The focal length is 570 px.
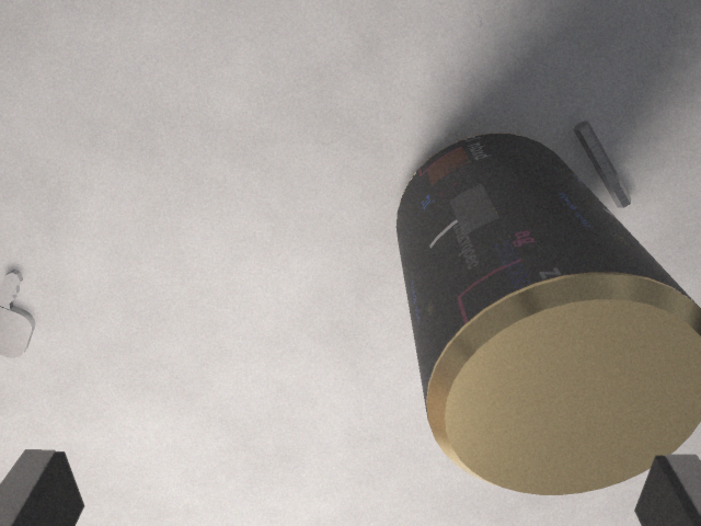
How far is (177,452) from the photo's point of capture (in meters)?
0.307

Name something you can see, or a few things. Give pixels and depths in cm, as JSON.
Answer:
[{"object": "can", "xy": [541, 323], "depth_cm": 12.9}]

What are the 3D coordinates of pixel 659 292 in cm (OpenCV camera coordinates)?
(7.0, 0.7, 12.8)

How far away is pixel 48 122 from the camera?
0.216 m

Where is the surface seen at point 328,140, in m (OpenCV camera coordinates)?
(-0.009, -0.047, 0.221)

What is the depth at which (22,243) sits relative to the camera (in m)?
0.242

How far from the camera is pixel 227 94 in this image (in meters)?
0.211

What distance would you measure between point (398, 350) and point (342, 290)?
4.3 centimetres

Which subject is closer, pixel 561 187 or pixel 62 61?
pixel 561 187

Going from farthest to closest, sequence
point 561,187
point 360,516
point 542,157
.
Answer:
1. point 360,516
2. point 542,157
3. point 561,187

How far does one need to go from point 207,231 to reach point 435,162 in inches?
3.89

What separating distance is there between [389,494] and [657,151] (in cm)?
22.6

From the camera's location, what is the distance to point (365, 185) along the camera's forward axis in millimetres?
230

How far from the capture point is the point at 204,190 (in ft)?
0.756

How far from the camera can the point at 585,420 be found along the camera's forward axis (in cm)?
14.5

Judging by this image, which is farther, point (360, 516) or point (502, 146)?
point (360, 516)

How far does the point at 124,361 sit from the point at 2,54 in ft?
0.466

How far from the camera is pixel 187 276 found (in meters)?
0.251
